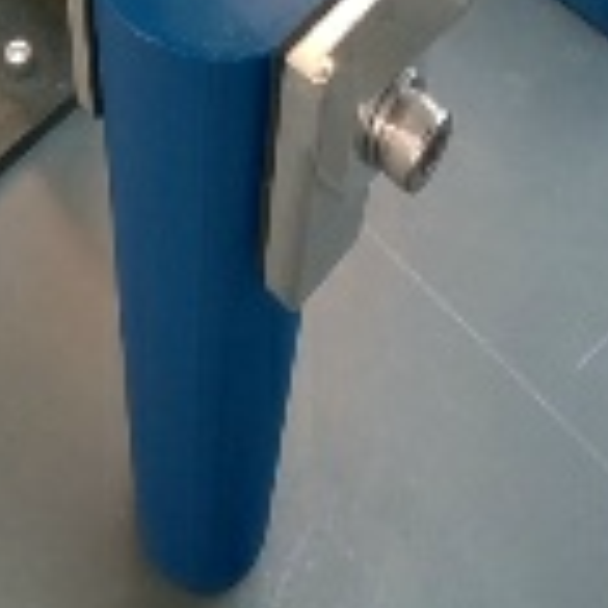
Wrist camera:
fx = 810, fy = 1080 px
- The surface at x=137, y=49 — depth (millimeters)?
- around 115 millimeters
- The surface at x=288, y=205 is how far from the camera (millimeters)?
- around 123 millimeters
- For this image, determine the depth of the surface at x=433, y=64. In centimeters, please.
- around 33.8 centimeters
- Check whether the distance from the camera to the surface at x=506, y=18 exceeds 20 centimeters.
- yes
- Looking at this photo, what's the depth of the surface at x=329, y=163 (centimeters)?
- around 11.6 centimeters
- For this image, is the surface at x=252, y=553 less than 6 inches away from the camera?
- no
